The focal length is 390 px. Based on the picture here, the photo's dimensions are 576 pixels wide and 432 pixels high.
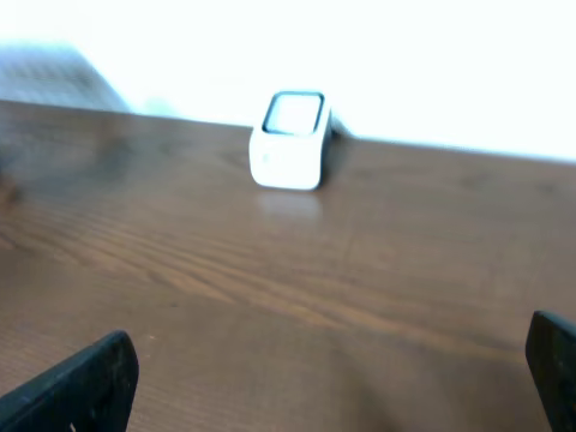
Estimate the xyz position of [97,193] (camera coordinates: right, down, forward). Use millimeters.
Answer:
(-242, -28, 518)

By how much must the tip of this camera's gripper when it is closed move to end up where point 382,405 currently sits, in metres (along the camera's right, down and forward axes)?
(0.058, 0.097, 0.171)

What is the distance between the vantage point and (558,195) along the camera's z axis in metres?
0.445

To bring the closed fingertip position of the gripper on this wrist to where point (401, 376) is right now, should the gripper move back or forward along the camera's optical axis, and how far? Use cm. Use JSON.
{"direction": "forward", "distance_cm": 18.7}

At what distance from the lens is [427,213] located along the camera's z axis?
436 mm

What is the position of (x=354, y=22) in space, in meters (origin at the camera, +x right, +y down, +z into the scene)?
(0.087, -0.253, 0.499)

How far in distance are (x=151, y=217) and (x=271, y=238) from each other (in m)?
0.150

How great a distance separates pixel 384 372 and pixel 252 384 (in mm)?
98

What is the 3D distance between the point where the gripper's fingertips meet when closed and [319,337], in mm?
230

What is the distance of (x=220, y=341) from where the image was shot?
0.321 meters

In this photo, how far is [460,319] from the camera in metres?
0.316

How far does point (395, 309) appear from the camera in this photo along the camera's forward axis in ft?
1.087

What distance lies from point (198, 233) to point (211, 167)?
145 mm

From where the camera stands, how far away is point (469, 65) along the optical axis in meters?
0.475

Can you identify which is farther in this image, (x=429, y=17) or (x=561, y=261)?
(x=429, y=17)

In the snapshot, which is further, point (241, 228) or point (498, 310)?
point (241, 228)

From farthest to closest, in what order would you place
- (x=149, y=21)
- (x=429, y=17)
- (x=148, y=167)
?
1. (x=149, y=21)
2. (x=148, y=167)
3. (x=429, y=17)

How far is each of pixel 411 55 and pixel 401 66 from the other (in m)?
0.018

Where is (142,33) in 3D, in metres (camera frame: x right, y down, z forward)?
(-0.229, -0.289, 0.630)

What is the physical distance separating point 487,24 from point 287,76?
275mm

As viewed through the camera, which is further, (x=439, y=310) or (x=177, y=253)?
(x=177, y=253)

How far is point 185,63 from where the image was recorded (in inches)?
24.87

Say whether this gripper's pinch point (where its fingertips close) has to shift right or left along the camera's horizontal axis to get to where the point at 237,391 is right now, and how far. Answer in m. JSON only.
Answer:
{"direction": "left", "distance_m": 0.044}

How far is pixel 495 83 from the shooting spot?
0.475 m

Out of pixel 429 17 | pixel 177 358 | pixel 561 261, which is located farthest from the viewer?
pixel 429 17

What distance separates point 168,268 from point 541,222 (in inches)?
15.76

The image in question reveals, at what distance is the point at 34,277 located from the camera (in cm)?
40.1
